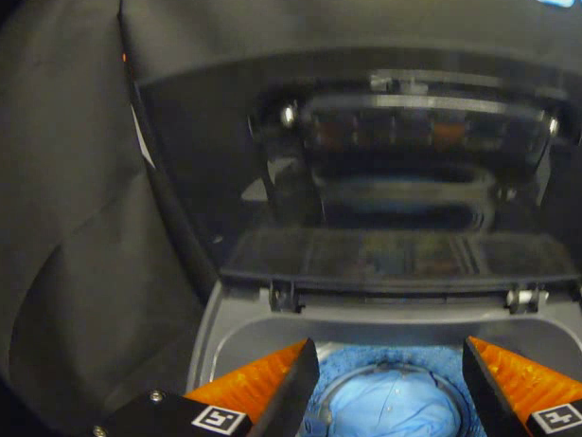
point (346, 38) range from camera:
51.2 centimeters
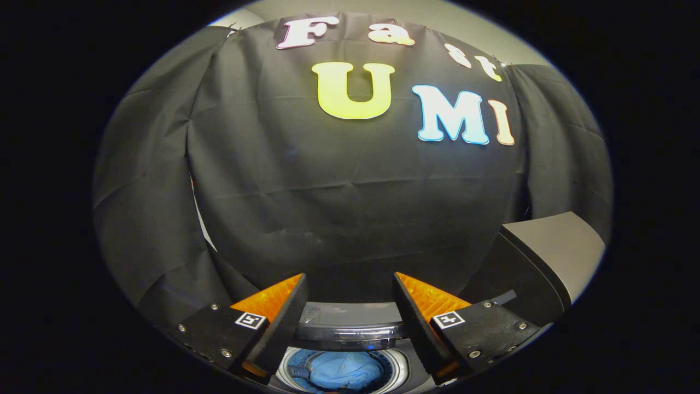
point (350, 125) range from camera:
59.0 centimeters
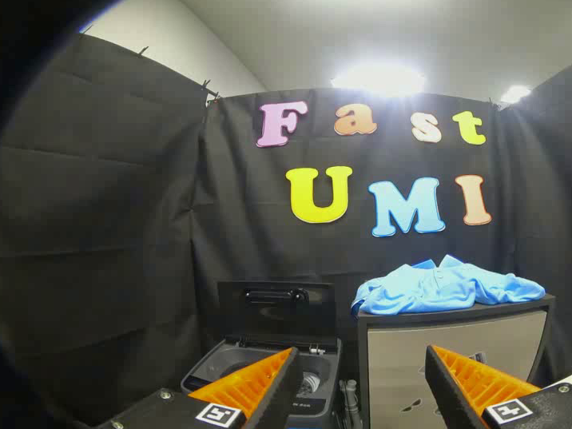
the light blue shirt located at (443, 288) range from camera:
41.7 centimeters
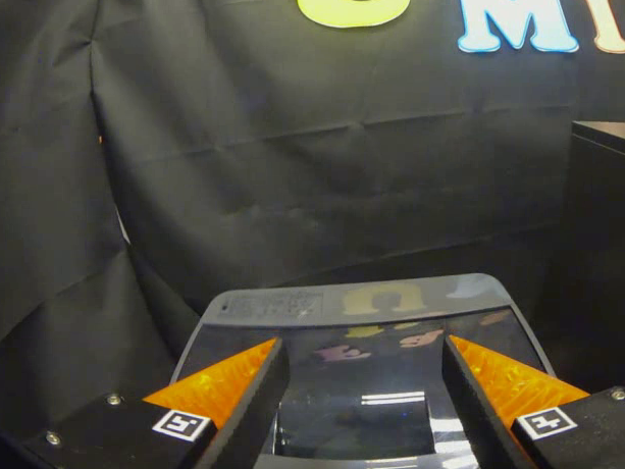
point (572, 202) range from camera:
29.5 centimeters
